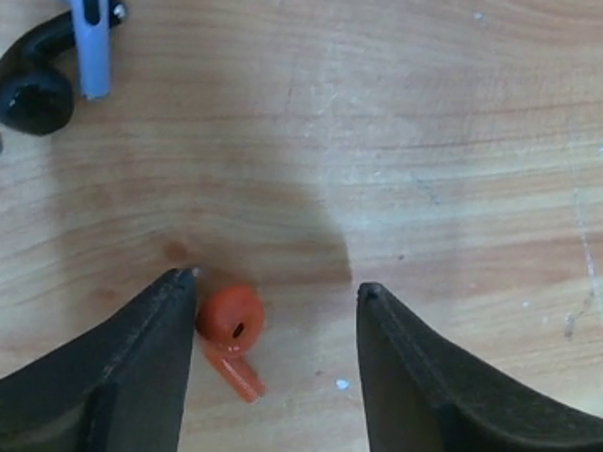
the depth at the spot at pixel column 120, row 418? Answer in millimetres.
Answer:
about 85 mm
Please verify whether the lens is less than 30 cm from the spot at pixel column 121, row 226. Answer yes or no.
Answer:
yes
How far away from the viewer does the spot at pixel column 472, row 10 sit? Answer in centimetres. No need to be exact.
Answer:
about 14 cm
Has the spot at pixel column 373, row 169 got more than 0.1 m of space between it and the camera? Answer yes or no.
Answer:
yes
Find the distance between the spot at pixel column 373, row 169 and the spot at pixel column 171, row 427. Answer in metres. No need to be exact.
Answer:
about 0.07 m
